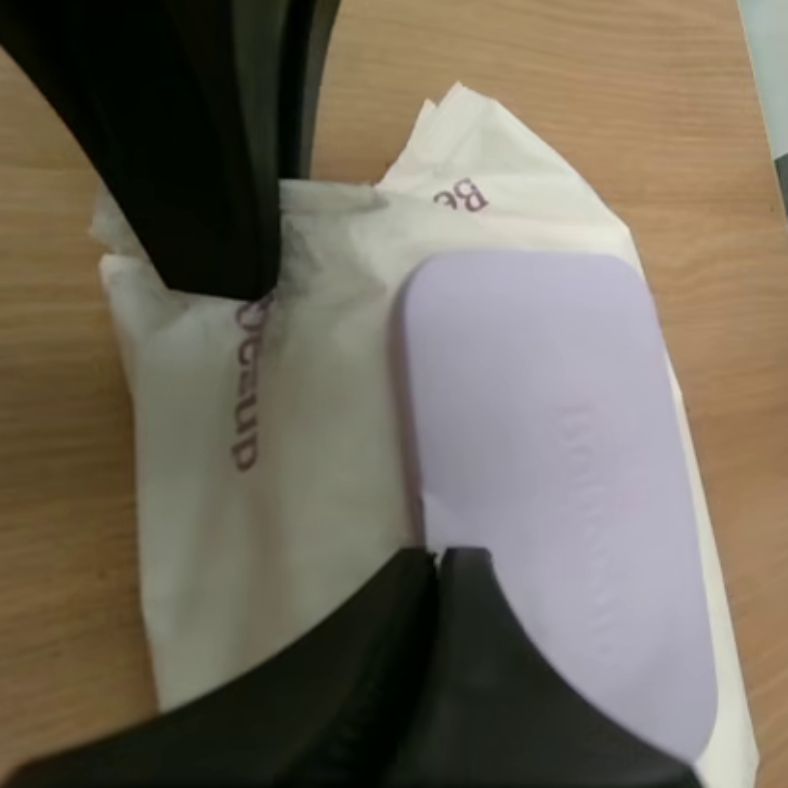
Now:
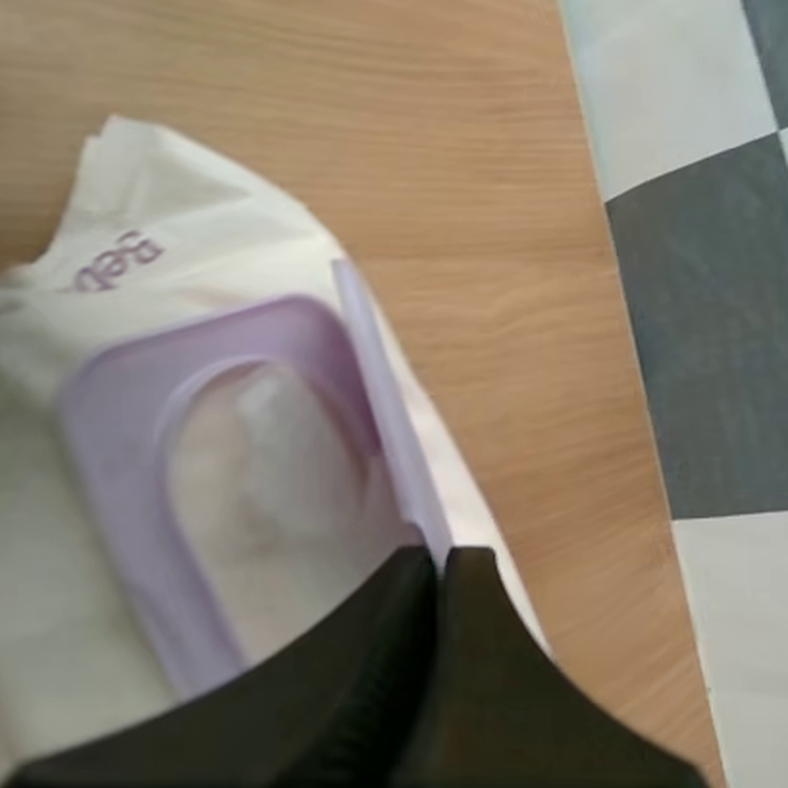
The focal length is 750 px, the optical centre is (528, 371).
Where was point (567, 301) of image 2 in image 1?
[744, 254]
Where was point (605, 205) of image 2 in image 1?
[775, 162]
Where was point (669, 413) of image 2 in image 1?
out of view
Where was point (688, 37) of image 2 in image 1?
out of view
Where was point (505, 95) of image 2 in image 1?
[685, 50]
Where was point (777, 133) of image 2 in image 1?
out of view
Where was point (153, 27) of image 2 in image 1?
out of view
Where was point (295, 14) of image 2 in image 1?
out of view
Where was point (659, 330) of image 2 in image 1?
out of view
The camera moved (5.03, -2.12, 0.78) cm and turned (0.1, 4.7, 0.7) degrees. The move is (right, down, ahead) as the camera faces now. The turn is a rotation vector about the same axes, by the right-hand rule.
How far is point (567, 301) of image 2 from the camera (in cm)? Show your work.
In image 1: (744, 254)
Lens distortion: small
Corrected for the turn = (744, 254) rotated by (-0.1, -4.7, -0.7) degrees = (677, 255)
Parallax in x = 677 - 567 = 110 px
Pixels from centre = 677 - 528 = 149 px
Depth = (focal length · move right - pixels from centre · move ahead) / parallax = (750 · 5.03 - 149 · 0.78) / 110 = (3772.5 - 116.22) / 110 = 3656.28 / 110 = 33.2 cm
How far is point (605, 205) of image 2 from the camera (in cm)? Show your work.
In image 1: (775, 162)
Lens distortion: small
Corrected for the turn = (775, 162) rotated by (-0.1, -4.7, -0.7) degrees = (706, 166)
Parallax in x = 706 - 605 = 101 px
Pixels from centre = 706 - 528 = 178 px
Depth = (focal length · move right - pixels from centre · move ahead) / parallax = (750 · 5.03 - 178 · 0.78) / 101 = (3772.5 - 138.84) / 101 = 3633.66 / 101 = 36.0 cm
